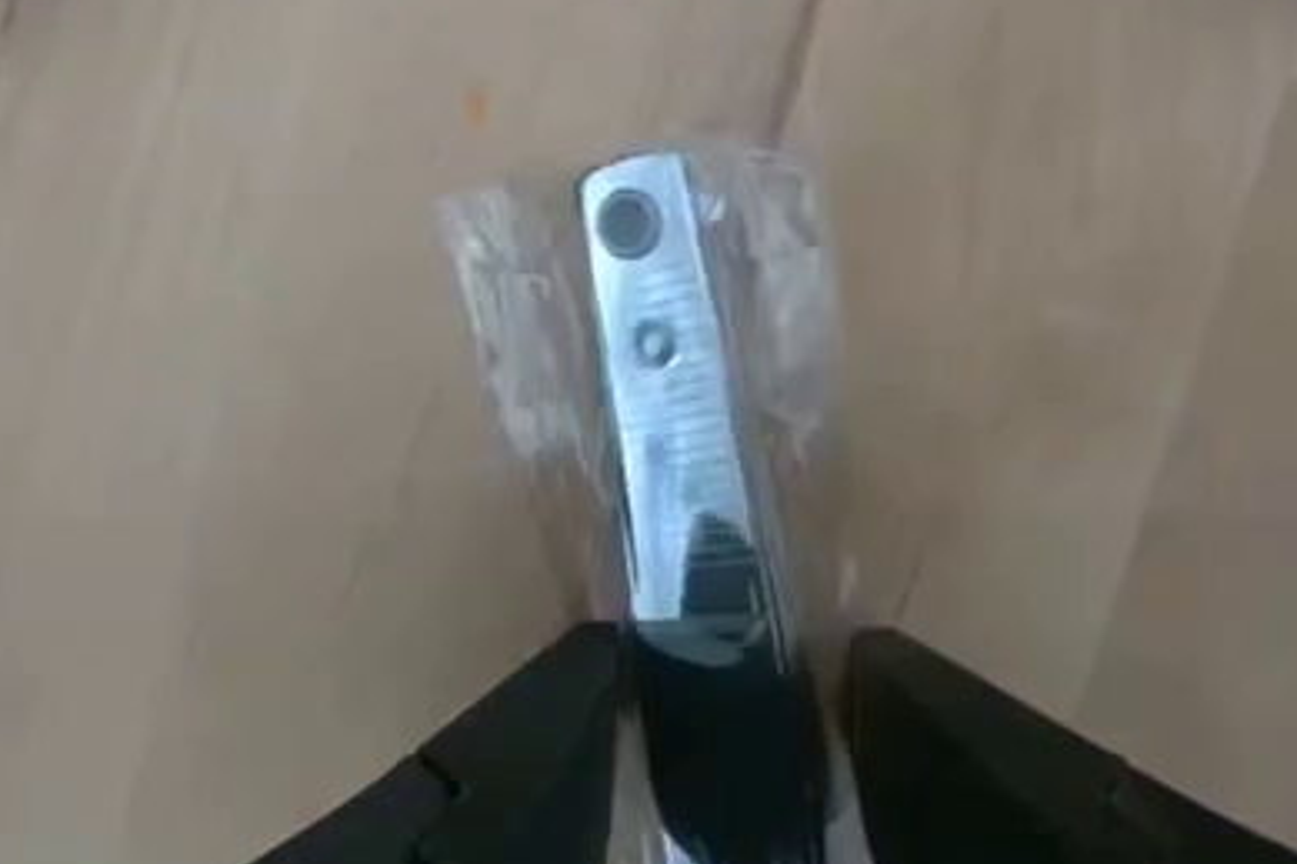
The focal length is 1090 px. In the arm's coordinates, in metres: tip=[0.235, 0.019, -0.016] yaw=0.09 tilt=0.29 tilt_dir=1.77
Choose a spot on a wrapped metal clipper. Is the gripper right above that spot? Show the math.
Wrapped metal clipper: pixel (685, 505)
Where the gripper would land: (759, 666)
Error right in the picture ≈ -0.008 m
Error up in the picture ≈ 0.017 m
Picture right, in the arm's axes = (cos(yaw), sin(yaw)) = (cos(0.09), sin(0.09)) = (0.996, 0.090)
Picture up, in the arm's axes = (-sin(yaw), cos(yaw)) = (-0.090, 0.996)
Move = error right × picture right + error up × picture up = -0.008 × (0.996, 0.090) + 0.017 × (-0.090, 0.996) = (-0.009, 0.016) m
Goal = tip + move = (0.235, 0.019) + (-0.009, 0.016) = (0.226, 0.035) m
Distance to move = √((-0.009)² + 0.016²) = 0.018 m
Lined up (within 0.02 m)? 0.018 < 0.02, so yes
